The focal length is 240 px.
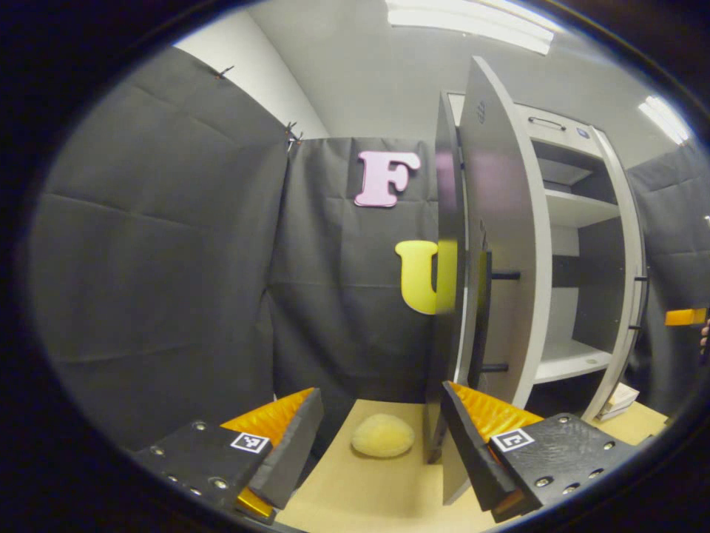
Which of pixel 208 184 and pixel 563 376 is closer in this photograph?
pixel 563 376

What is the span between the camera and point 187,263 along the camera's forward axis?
0.568 metres

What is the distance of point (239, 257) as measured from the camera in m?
0.787

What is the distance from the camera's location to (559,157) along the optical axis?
40.0 cm

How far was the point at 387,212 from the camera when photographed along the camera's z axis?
70.4cm

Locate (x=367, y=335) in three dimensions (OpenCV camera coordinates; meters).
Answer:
(0.037, 0.258, 0.747)

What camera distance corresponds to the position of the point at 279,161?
0.866 meters

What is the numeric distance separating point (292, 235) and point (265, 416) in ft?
2.484

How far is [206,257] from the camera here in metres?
0.642

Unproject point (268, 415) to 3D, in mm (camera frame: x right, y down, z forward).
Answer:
(-48, 88, 95)

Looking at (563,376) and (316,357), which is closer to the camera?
(563,376)

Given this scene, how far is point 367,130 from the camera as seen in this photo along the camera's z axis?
251.6 cm

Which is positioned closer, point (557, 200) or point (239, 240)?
point (557, 200)

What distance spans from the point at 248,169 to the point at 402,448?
3.811 ft

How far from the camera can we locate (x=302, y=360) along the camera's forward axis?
831 millimetres

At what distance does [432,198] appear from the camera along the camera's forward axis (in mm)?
682

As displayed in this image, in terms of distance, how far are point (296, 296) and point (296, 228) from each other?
0.885 feet

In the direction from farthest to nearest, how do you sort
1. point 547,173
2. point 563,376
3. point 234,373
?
point 234,373 → point 547,173 → point 563,376

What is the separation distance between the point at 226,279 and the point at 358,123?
8.750 ft

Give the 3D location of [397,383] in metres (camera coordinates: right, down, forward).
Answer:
(0.142, 0.471, 0.737)

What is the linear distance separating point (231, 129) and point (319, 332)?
92.7 cm

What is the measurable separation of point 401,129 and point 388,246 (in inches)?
100.69

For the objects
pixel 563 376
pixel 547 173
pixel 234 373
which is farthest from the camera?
pixel 234 373
